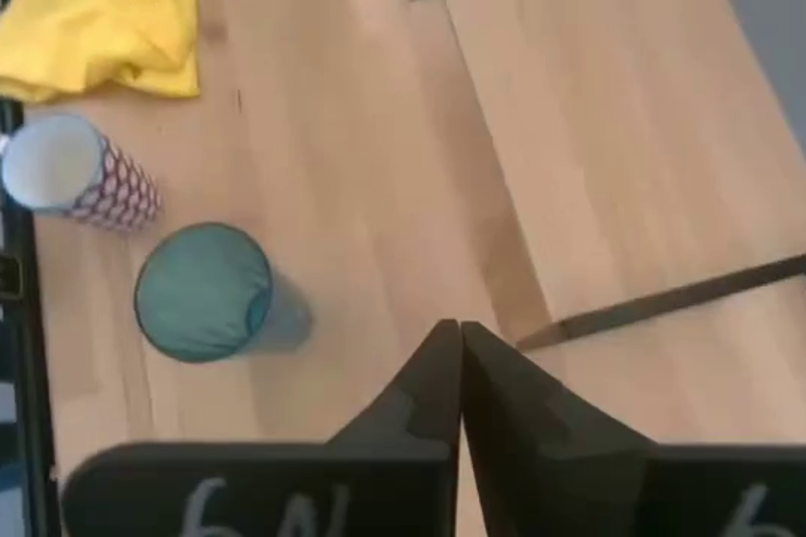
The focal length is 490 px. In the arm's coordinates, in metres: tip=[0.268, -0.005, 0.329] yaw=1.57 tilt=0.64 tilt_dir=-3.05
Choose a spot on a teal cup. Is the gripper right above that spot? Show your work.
Teal cup: pixel (206, 293)
Where the gripper would land: (458, 390)
Gap right in the image ≈ -0.156 m
Gap up in the image ≈ 0.055 m
Image right, in the arm's axes = (cos(yaw), sin(yaw)) = (cos(1.57), sin(1.57)) = (0.001, 1.000)
Image up, in the arm's axes = (-sin(yaw), cos(yaw)) = (-1.000, 0.001)
Move = gap right × image right + gap up × image up = -0.156 × (0.001, 1.000) + 0.055 × (-1.000, 0.001) = (-0.055, -0.156) m
New position = tip + move = (0.268, -0.005) + (-0.055, -0.156) = (0.213, -0.161) m
Length of the move = √((-0.055)² + (-0.156)²) = 0.165 m
Lined up (within 0.02 m)? 0.165 ≥ 0.02, so no
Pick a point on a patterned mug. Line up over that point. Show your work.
Patterned mug: pixel (75, 169)
Where the gripper would land: (458, 390)
Gap right in the image ≈ -0.302 m
Gap up in the image ≈ 0.169 m
Image right, in the arm's axes = (cos(yaw), sin(yaw)) = (cos(1.57), sin(1.57)) = (0.001, 1.000)
Image up, in the arm's axes = (-sin(yaw), cos(yaw)) = (-1.000, 0.001)
Move = gap right × image right + gap up × image up = -0.302 × (0.001, 1.000) + 0.169 × (-1.000, 0.001) = (-0.169, -0.302) m
New position = tip + move = (0.268, -0.005) + (-0.169, -0.302) = (0.099, -0.307) m
Length of the move = √((-0.169)² + (-0.302)²) = 0.346 m
Lined up to begin with (within 0.02 m)? 0.346 ≥ 0.02, so no
